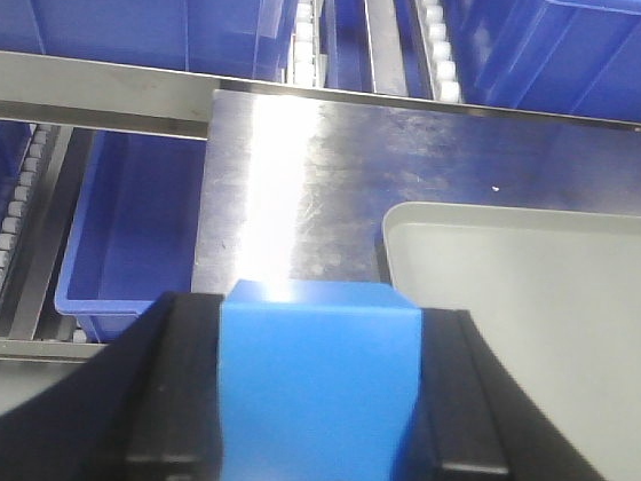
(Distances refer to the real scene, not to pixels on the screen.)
* **direct distance pixel (590, 179)–pixel (44, 200):** 988 mm
* **pixel (44, 200) camera depth:** 1114 mm
* **pixel (590, 179) observed depth:** 536 mm
* **range to pixel (26, 168):** 1150 mm
* **camera range to pixel (596, 158):** 557 mm
* **farther target (pixel (15, 323), pixel (172, 186)):** pixel (172, 186)
